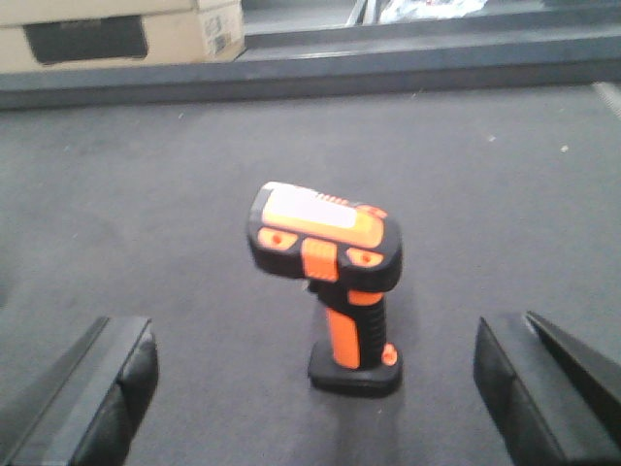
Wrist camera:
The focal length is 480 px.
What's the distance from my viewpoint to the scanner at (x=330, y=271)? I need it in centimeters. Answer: Close to 30.4 cm.
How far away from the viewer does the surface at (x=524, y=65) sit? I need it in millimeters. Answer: It's 795 mm away.
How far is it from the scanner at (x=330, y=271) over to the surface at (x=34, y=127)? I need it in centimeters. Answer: Straight line: 84.5 cm.
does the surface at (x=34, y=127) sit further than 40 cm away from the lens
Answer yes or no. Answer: Yes.
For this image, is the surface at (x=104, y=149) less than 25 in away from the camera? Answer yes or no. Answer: No.
